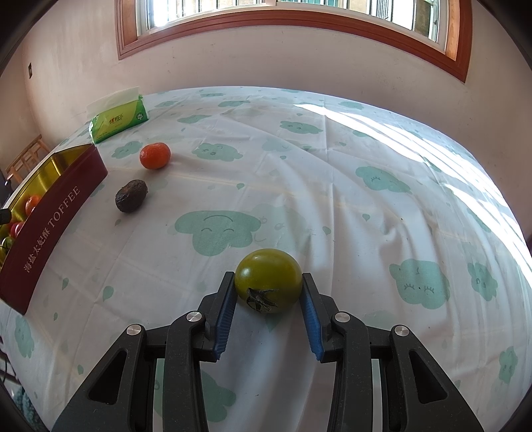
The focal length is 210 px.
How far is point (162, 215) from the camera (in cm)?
16.6
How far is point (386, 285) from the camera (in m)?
0.124
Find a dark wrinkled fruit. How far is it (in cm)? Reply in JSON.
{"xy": [130, 197], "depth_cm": 15.4}
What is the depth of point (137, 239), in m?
0.148
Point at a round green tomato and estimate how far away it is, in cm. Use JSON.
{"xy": [268, 279], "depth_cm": 10.0}
